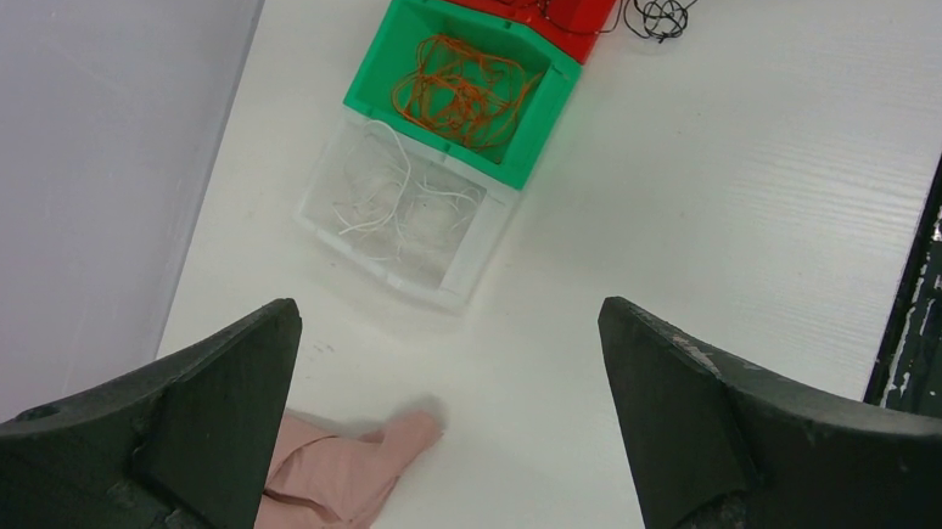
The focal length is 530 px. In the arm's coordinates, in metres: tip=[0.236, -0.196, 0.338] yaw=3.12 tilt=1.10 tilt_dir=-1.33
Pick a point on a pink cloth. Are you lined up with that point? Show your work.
Pink cloth: pixel (334, 474)
Where the gripper would land if lowered vertically: (624, 313)
Offset right in the picture ≈ -0.262 m
Offset up in the picture ≈ -0.148 m
Picture right, in the arm's axes = (cos(yaw), sin(yaw)) = (cos(3.12), sin(3.12)) = (-1.000, 0.022)
Picture up, in the arm's axes = (-sin(yaw), cos(yaw)) = (-0.022, -1.000)
Move = offset right × picture right + offset up × picture up = -0.262 × (-1.000, 0.022) + (-0.148) × (-0.022, -1.000) = (0.265, 0.142) m
Target = tip + move = (0.236, -0.196) + (0.265, 0.142) = (0.501, -0.054) m
Length of the move = √(0.265² + 0.142²) = 0.301 m
Lined up (within 0.02 m)? 0.301 ≥ 0.02, so no
